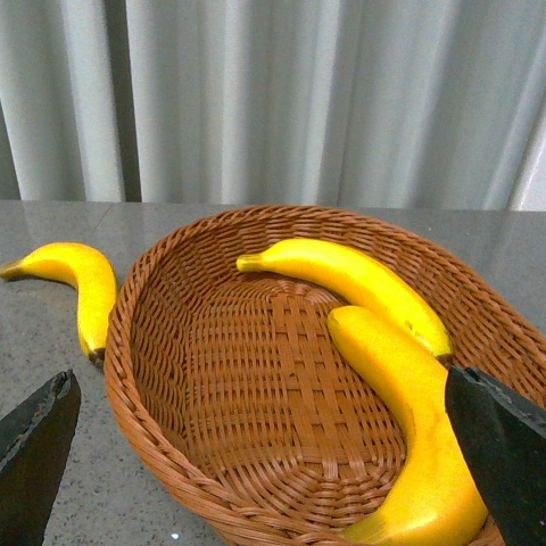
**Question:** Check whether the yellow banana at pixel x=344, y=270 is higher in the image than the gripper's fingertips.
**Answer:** yes

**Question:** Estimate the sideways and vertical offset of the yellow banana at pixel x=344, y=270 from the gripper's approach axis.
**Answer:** 10.2 centimeters to the right, 11.6 centimeters down

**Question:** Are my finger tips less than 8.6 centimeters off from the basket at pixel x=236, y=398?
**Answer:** no

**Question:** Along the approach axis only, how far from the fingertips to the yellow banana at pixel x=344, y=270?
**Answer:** 25.9 centimeters

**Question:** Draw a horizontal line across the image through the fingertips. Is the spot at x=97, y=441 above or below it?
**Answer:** below

